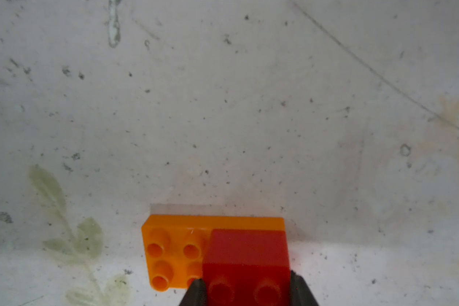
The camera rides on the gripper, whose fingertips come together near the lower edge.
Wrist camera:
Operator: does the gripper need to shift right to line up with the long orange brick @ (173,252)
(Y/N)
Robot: N
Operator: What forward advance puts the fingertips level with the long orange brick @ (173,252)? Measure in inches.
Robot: Approx. 0.6in
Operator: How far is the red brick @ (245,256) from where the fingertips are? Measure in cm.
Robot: Approx. 1.5cm
